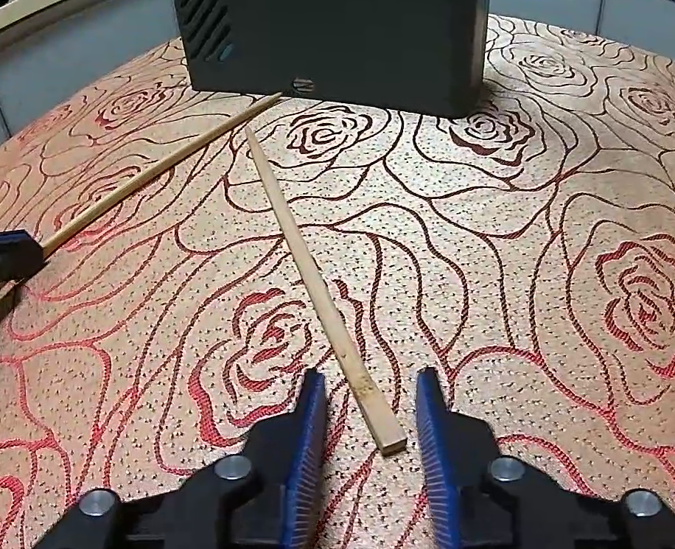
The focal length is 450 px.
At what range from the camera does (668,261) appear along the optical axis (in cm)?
15.8

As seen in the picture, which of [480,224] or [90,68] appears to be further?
[90,68]

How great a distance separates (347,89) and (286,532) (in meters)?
0.26

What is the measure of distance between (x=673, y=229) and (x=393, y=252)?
0.14 meters

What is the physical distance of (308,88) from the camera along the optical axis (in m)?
0.28

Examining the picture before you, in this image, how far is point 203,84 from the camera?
0.31 m

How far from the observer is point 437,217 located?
0.612 ft

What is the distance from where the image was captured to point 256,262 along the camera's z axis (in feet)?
0.57

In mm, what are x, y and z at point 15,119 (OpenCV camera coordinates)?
(-545, -255, 586)

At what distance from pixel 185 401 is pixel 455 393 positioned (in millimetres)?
83

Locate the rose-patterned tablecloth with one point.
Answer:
(633, 306)

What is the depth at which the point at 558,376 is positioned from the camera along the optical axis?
128 mm

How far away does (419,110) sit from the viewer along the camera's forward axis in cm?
25.7

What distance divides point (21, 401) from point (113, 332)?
4.7 centimetres

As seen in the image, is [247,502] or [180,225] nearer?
[247,502]

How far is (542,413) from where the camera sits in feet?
0.39

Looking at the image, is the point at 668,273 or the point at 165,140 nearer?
the point at 668,273

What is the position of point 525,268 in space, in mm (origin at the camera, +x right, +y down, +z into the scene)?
(71, -2, 162)
